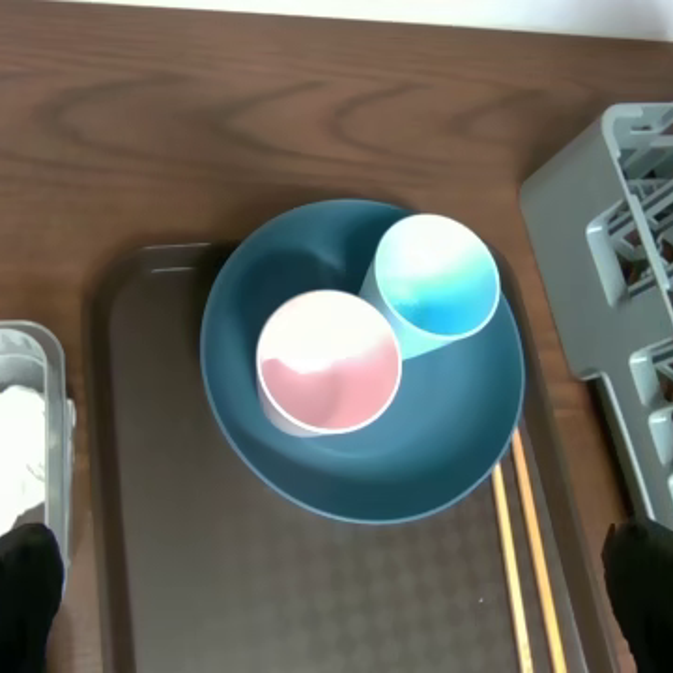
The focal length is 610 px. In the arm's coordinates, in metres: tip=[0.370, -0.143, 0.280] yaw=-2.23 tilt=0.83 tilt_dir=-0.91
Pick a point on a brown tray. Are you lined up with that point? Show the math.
Brown tray: at (253, 587)
Spot straight below the gripper: (203, 552)
Offset right in the image ≈ 0.030 m
Offset up in the image ≈ -0.019 m
Image right, in the arm's axes = (cos(yaw), sin(yaw)) = (cos(-2.23), sin(-2.23)) = (-0.612, -0.790)
Image up, in the arm's axes = (-sin(yaw), cos(yaw)) = (0.790, -0.612)
Move = offset right · image right + offset up · image up = 0.030 · (-0.612, -0.790) + (-0.019) · (0.790, -0.612) = (-0.033, -0.012) m
New position = tip + move = (0.370, -0.143) + (-0.033, -0.012) = (0.337, -0.155) m
Length of the move = √((-0.033)² + (-0.012)²) = 0.035 m
Lined up (within 0.02 m)? 0.035 ≥ 0.02, so no
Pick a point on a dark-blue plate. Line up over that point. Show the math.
Dark-blue plate: at (387, 473)
Spot straight below the gripper: (203, 552)
Offset right in the image ≈ 0.110 m
Offset up in the image ≈ 0.049 m
Image right, in the arm's axes = (cos(yaw), sin(yaw)) = (cos(-2.23), sin(-2.23)) = (-0.612, -0.790)
Image up, in the arm's axes = (-sin(yaw), cos(yaw)) = (0.790, -0.612)
Move = offset right · image right + offset up · image up = 0.110 · (-0.612, -0.790) + 0.049 · (0.790, -0.612) = (-0.029, -0.117) m
New position = tip + move = (0.370, -0.143) + (-0.029, -0.117) = (0.341, -0.260) m
Length of the move = √((-0.029)² + (-0.117)²) = 0.121 m
Lined up already (within 0.02 m)? 0.121 ≥ 0.02, so no
